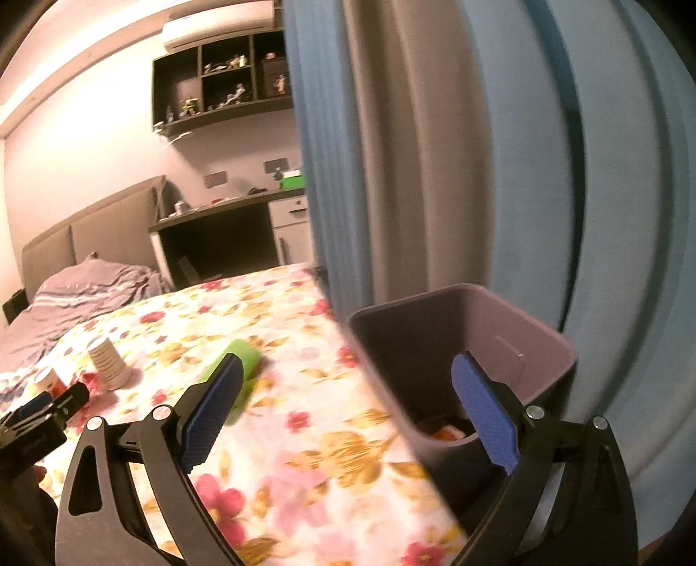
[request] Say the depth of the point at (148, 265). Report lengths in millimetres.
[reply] Looks like 1375 millimetres.
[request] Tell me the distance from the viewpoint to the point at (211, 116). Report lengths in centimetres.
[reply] Looks like 133.9 centimetres.
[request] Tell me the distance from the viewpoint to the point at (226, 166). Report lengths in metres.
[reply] It's 1.662 metres away.
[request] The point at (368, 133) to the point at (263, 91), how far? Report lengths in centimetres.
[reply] approx 145.1 centimetres
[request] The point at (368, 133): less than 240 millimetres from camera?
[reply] no
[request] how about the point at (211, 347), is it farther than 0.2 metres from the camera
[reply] yes
